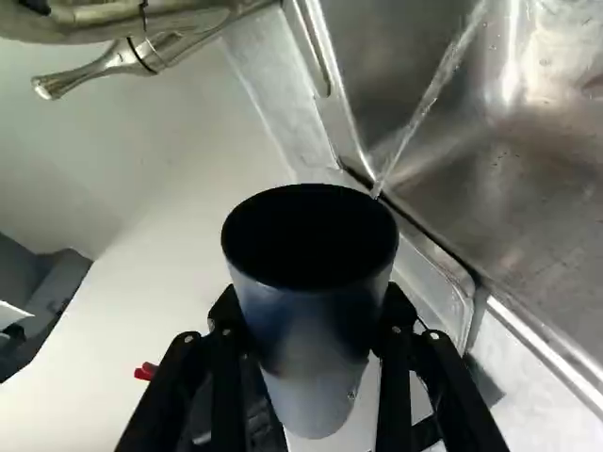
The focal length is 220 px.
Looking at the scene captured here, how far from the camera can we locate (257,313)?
0.088 metres

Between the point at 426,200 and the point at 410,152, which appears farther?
the point at 410,152

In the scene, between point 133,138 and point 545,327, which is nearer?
point 545,327

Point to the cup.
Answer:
[316,362]

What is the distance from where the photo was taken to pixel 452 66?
0.897 feet

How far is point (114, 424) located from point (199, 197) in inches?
38.27

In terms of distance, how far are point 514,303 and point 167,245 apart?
0.558 metres

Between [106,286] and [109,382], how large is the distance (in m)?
0.409

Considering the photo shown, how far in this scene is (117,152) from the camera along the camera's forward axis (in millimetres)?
356

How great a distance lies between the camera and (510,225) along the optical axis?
219 mm

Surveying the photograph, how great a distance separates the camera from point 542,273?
18.5 cm

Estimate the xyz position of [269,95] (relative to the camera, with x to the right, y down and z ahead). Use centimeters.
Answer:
(-6.4, -22.5, 35.9)

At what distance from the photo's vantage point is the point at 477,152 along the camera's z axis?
28.4cm

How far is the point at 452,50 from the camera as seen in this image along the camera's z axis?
10.32 inches

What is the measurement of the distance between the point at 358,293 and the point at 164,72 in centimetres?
42.2

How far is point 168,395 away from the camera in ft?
0.304

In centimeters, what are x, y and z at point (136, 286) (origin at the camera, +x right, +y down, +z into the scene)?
(-39.5, 11.7, 50.8)

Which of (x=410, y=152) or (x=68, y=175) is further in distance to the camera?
(x=68, y=175)
